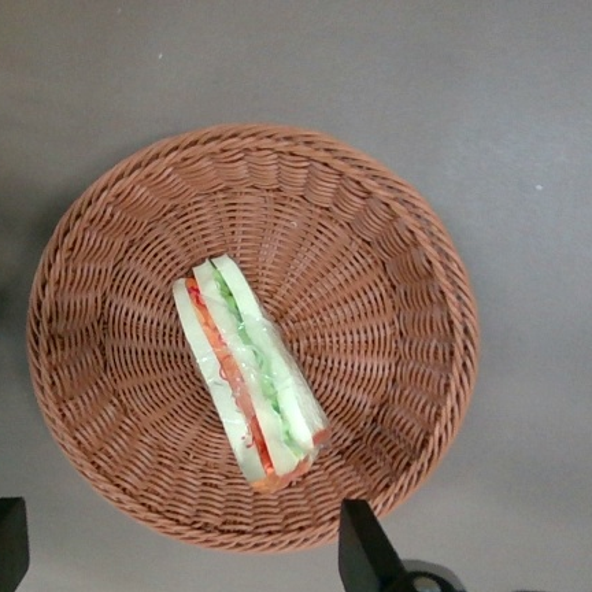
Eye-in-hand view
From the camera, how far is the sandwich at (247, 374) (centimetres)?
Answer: Around 30.8 cm
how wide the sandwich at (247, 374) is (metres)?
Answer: Around 0.053 m
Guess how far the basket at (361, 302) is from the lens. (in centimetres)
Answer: Around 36.8 cm
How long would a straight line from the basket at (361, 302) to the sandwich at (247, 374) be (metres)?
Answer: Around 0.111 m
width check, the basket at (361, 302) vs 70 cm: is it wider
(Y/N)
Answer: N
